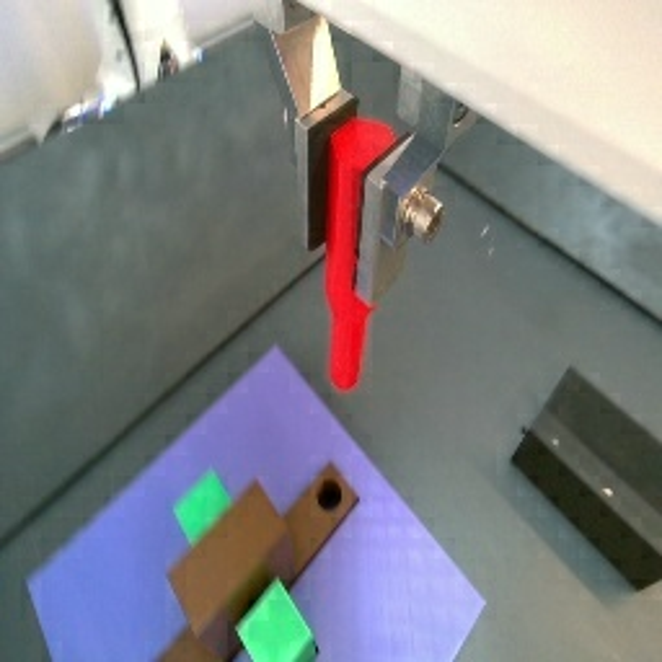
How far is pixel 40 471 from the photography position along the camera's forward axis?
1.195ft

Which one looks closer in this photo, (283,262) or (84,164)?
(84,164)

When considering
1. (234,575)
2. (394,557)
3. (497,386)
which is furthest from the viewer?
(497,386)

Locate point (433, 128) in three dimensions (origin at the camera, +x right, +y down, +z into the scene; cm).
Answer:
(2.8, -3.9, 10.2)

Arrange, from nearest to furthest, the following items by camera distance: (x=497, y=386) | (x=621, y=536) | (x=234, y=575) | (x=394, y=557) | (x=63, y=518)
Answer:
(x=234, y=575)
(x=394, y=557)
(x=621, y=536)
(x=63, y=518)
(x=497, y=386)

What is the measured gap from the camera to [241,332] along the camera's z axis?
0.458 meters

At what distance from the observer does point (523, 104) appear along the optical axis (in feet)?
0.211

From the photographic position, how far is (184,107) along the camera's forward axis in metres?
0.417

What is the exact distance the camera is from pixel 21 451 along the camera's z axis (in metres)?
0.358

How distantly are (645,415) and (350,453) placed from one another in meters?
0.311

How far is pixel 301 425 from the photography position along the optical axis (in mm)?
343

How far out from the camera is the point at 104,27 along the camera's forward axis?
492mm

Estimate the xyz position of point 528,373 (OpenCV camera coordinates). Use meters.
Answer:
(0.219, 0.032, 0.428)

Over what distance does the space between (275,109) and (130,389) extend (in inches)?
11.02

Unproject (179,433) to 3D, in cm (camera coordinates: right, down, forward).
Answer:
(-14.2, 7.4, 40.1)

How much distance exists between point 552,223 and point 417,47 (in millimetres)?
523

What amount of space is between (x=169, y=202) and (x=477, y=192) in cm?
40.8

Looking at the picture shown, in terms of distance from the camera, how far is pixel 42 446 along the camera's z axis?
0.366 metres

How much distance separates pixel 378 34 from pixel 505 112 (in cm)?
2.7

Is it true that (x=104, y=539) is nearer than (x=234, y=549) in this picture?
No

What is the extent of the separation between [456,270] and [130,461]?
39.8 centimetres

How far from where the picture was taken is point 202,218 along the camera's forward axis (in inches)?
16.91

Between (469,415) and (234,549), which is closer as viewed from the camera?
(234,549)
